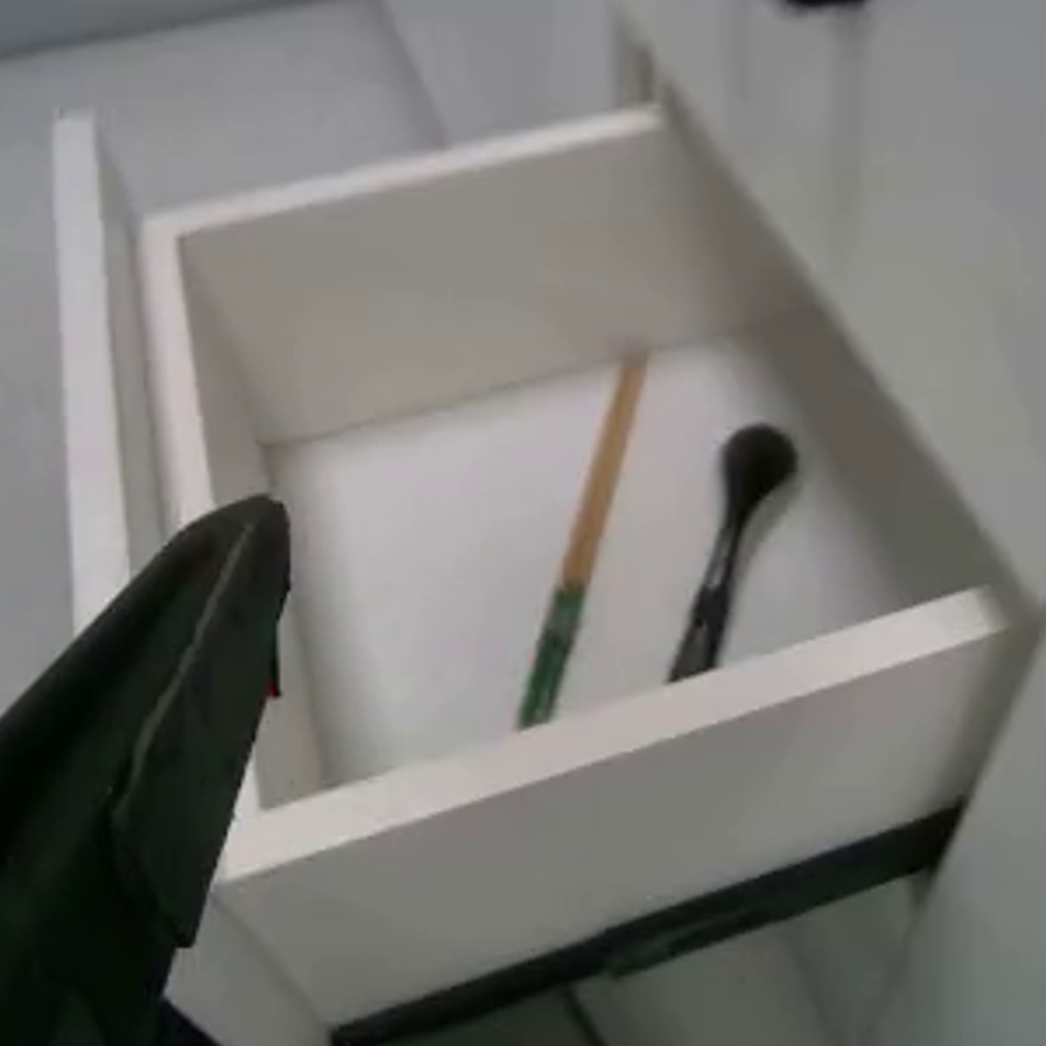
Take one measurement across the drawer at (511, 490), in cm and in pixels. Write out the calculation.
True span ≈ 34.7 cm
Edges: (407, 163), (648, 919)
Span in the image = √((648 − 407)² + (919 − 163)²) = 793 px
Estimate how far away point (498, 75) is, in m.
0.731
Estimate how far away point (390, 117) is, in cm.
139.8
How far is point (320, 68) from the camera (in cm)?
148.4
